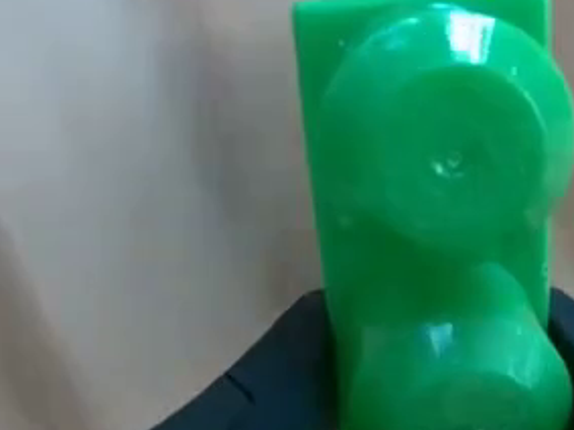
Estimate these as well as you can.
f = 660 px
Camera-to-spot at pixel (222, 1) range? Answer in cm. A rough figure will do. The spot at pixel (222, 1) appears at a camera distance of 10cm.
Camera-to-spot at pixel (201, 410) range? Answer in cm. A rough figure will do. The spot at pixel (201, 410) appears at a camera distance of 7cm.
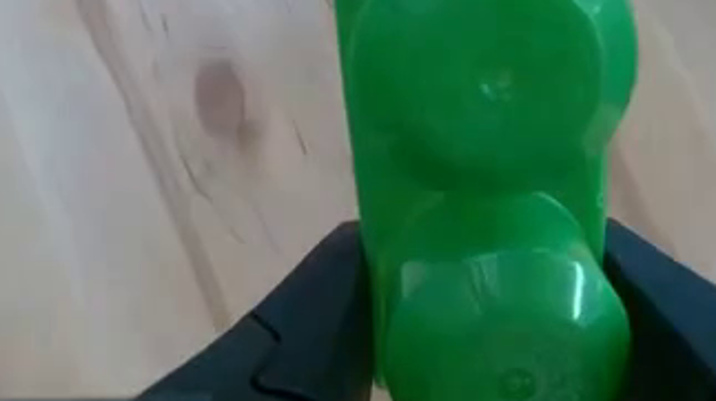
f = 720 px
Camera-to-spot at pixel (116, 105) range? Answer in cm. A rough figure will do. The spot at pixel (116, 105) appears at a camera distance of 25cm.
Camera-to-spot at pixel (154, 69) range? Answer in cm. A rough figure will do. The spot at pixel (154, 69) appears at a camera distance of 25cm.
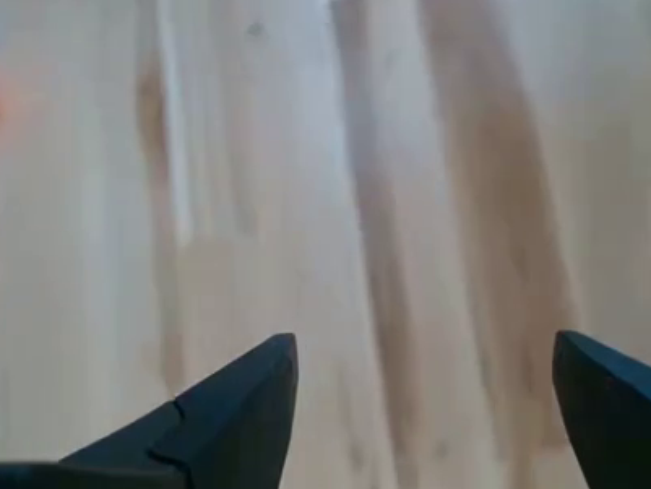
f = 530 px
Camera-to-spot at pixel (632, 299) range? Answer in cm. A rough figure will do. The spot at pixel (632, 299) appears at a camera distance of 22cm.
Camera-to-spot at pixel (507, 62) range? Answer in cm. A rough figure will do. The spot at pixel (507, 62) appears at a camera distance of 25cm.
